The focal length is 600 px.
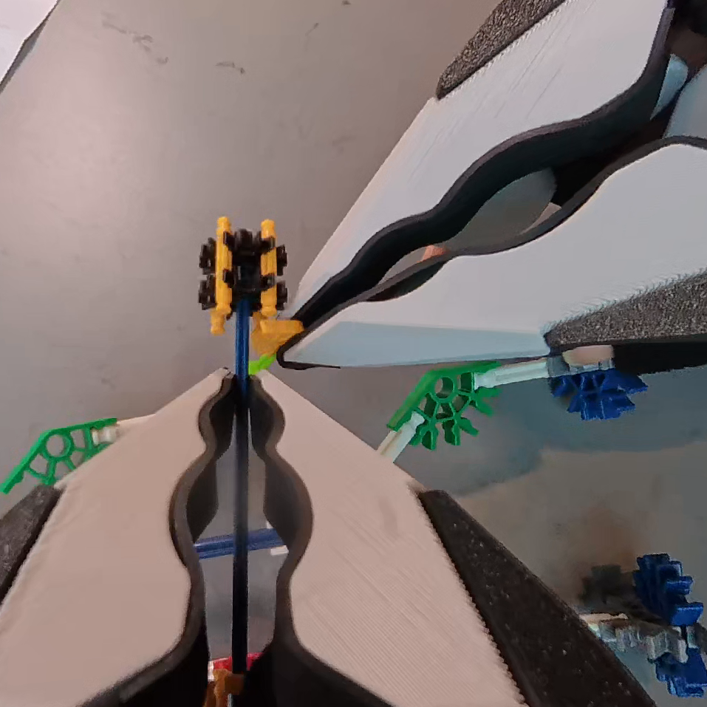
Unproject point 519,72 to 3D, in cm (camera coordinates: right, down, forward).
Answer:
(3.2, -5.6, 14.1)

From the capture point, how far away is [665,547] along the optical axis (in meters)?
0.207

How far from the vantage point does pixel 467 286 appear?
13.7 centimetres

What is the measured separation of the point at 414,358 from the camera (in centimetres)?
14.7

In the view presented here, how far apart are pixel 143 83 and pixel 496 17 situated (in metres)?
0.156

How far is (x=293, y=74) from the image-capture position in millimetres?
257

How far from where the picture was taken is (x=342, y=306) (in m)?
0.148

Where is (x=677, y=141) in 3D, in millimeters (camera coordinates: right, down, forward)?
(56, -37, 127)

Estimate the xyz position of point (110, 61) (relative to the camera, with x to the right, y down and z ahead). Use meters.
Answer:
(-0.101, -0.116, 0.247)

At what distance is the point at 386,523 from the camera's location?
0.090 meters

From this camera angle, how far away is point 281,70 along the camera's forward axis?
0.842 ft

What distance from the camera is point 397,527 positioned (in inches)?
3.52

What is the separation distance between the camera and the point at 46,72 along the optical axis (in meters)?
0.241

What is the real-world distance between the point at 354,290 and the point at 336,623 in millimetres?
99
